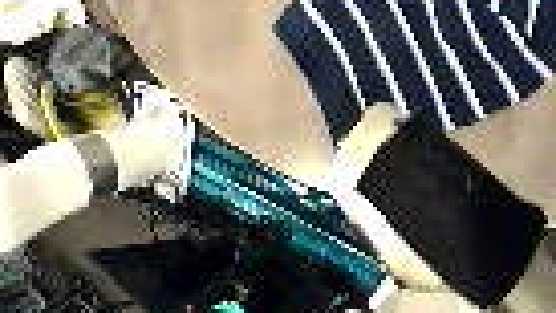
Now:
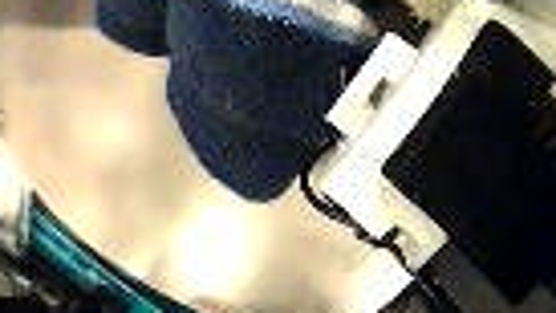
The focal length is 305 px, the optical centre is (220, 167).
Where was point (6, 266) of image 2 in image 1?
[161, 213]
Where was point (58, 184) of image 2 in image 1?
[247, 124]
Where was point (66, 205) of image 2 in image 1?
[256, 140]
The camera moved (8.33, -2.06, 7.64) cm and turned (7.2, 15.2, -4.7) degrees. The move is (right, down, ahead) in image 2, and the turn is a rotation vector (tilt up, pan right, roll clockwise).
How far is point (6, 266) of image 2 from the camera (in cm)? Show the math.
In image 1: (161, 213)
Lens distortion: too large to triangulate
Depth by eye ≈ 37.2 cm
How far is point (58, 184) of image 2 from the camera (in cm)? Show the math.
In image 1: (247, 124)
Lens distortion: too large to triangulate
Depth by eye ≈ 24.2 cm
